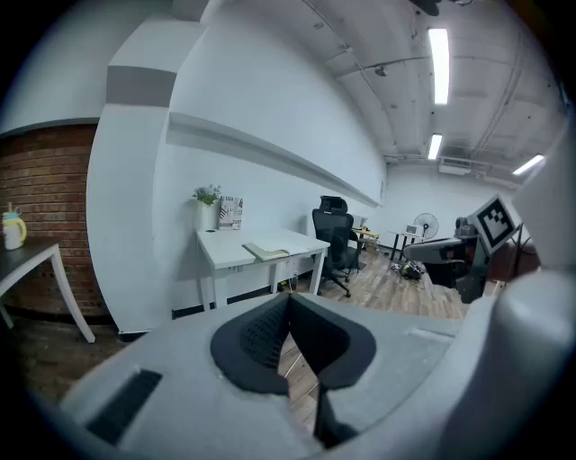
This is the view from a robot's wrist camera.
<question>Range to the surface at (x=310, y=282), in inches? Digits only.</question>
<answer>70.6</answer>
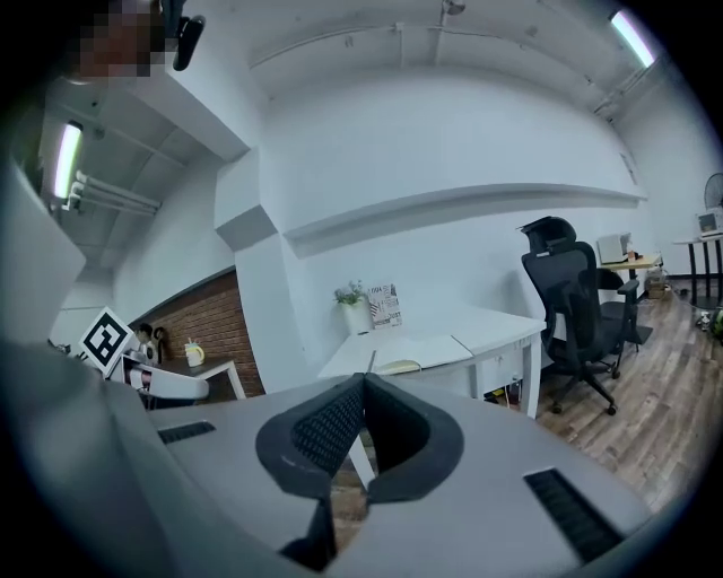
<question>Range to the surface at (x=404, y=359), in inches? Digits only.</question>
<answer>19.0</answer>
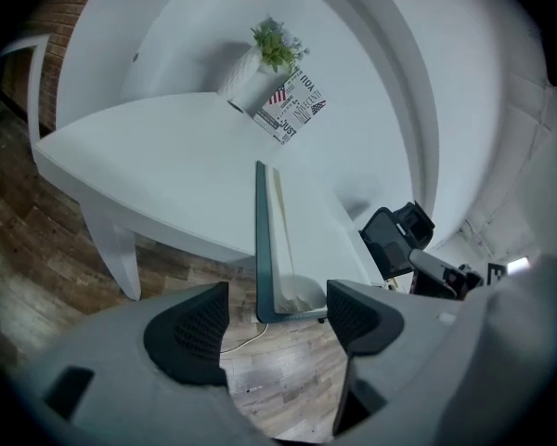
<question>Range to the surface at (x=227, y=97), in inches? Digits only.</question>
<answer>13.9</answer>
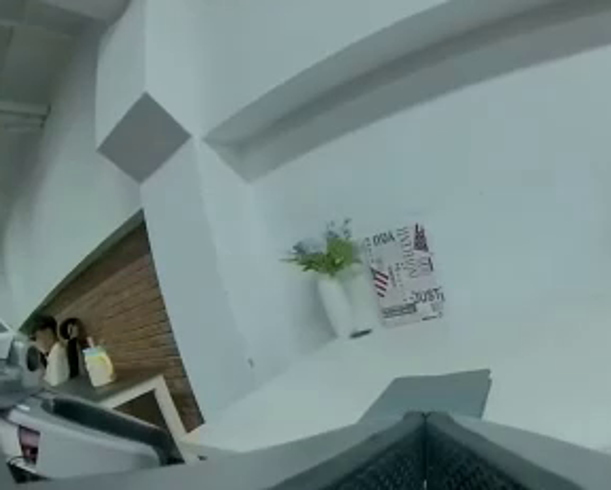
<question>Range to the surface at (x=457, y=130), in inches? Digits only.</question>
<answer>29.0</answer>
